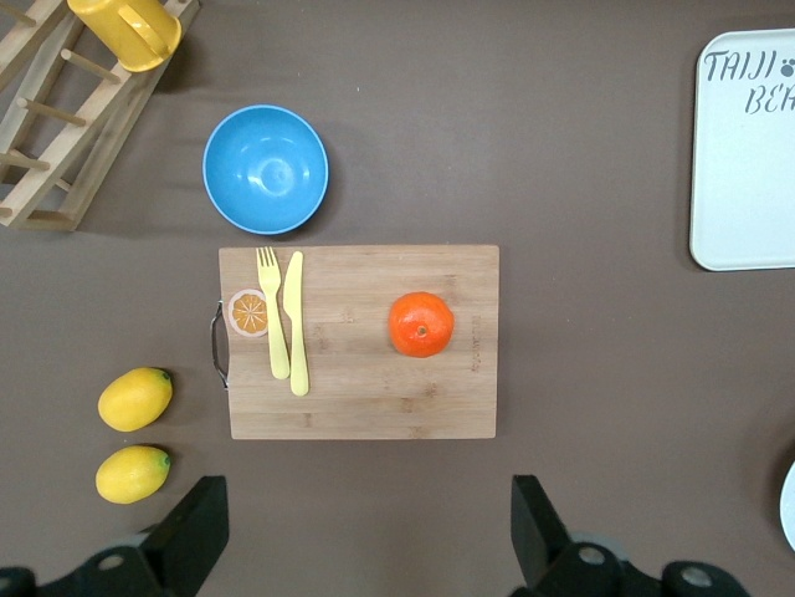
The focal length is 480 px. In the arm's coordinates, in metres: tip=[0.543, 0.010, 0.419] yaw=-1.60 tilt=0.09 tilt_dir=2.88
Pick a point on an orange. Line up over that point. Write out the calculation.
Orange: at (420, 317)
Spot straight below the gripper: (399, 300)
Error right in the image ≈ 0.022 m
Error up in the image ≈ -0.014 m
Image right, in the arm's axes = (cos(yaw), sin(yaw)) = (cos(-1.60), sin(-1.60)) = (-0.029, -1.000)
Image up, in the arm's axes = (-sin(yaw), cos(yaw)) = (1.000, -0.029)
Move = error right · image right + error up · image up = 0.022 · (-0.029, -1.000) + (-0.014) · (1.000, -0.029) = (-0.015, -0.022) m
Target = tip + move = (0.543, 0.010) + (-0.015, -0.022) = (0.528, -0.012) m
Length of the move = √((-0.015)² + (-0.022)²) = 0.027 m
Lined up before moving (within 0.02 m)? 0.027 ≥ 0.02, so no
